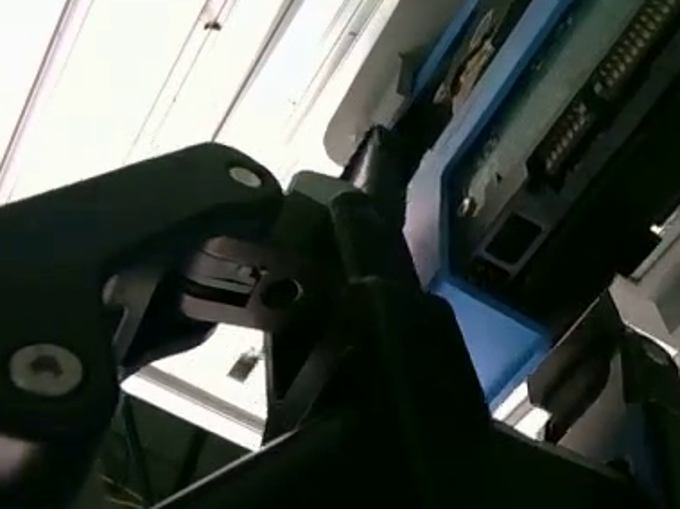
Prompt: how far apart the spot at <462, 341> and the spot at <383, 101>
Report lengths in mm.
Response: 160 mm.

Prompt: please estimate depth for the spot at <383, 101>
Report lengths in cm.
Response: 24.0 cm.

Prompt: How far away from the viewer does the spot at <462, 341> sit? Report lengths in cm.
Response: 9.3 cm.

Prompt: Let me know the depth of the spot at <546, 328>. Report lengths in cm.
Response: 11.2 cm.

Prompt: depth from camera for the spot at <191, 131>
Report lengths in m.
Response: 0.274 m.

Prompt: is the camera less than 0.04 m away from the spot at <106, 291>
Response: No.

